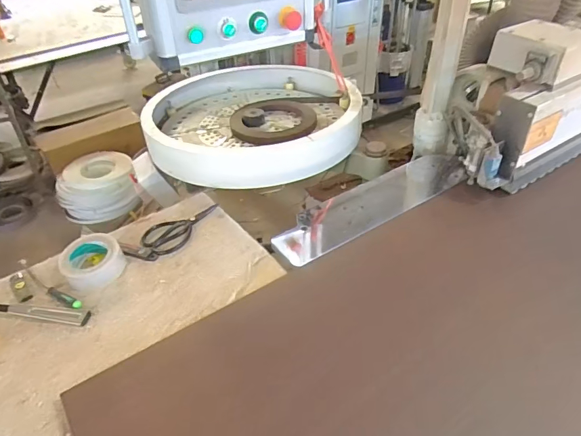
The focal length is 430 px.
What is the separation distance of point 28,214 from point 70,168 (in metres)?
0.353

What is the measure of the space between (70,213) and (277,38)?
6.260 feet

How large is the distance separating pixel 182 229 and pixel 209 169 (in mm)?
233

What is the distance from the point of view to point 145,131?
45.93 inches

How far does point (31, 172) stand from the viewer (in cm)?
250.4

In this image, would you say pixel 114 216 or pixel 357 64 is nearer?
pixel 114 216

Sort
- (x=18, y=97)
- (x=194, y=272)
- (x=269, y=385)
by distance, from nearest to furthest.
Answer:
(x=269, y=385) < (x=194, y=272) < (x=18, y=97)

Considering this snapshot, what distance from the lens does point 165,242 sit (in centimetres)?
93.8

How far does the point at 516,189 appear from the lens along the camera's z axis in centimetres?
99.5

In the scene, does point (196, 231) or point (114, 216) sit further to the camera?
point (114, 216)

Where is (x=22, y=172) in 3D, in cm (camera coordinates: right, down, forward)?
(-155.3, -26.4, 247.7)

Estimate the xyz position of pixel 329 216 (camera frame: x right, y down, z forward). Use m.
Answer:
(0.125, -0.005, 1.379)

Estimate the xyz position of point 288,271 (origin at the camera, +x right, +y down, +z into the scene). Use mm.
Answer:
(-3, 106, 840)

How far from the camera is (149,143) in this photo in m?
1.196

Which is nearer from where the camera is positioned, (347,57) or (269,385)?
(269,385)

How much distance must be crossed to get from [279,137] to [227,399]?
80.7cm

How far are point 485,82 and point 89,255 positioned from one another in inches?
38.30

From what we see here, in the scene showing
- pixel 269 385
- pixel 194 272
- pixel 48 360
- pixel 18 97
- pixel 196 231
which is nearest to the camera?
pixel 269 385

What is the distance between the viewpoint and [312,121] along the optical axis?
52.06 inches

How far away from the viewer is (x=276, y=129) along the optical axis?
51.38 inches

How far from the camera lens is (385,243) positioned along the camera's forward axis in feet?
2.789

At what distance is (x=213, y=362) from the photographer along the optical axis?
2.171 feet

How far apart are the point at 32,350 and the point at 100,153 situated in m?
1.974
